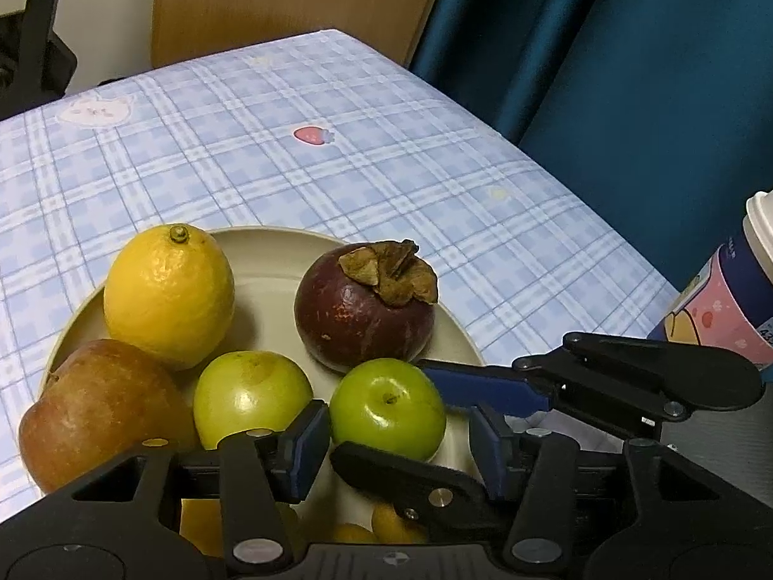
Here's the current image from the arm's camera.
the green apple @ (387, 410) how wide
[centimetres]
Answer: 3.8 cm
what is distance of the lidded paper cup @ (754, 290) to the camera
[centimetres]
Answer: 18.5 cm
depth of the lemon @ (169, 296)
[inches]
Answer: 5.6 in
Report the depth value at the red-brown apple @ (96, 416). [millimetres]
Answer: 106 mm
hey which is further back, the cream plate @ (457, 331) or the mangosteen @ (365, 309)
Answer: the cream plate
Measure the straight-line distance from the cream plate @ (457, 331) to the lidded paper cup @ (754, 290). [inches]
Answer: 6.1 in
